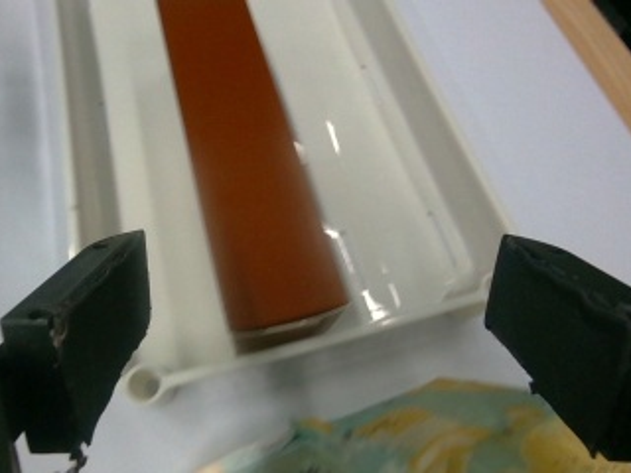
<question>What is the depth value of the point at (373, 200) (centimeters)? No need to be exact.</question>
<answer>26 centimeters from the camera.</answer>
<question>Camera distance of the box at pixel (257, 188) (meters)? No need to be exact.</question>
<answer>About 0.18 meters from the camera.</answer>
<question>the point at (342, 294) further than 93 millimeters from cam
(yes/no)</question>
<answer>Yes.</answer>
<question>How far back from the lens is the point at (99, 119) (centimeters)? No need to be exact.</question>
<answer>24 centimeters.</answer>
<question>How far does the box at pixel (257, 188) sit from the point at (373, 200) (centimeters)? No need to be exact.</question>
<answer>Approximately 10 centimeters.</answer>
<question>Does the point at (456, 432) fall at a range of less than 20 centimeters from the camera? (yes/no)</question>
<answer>Yes.</answer>
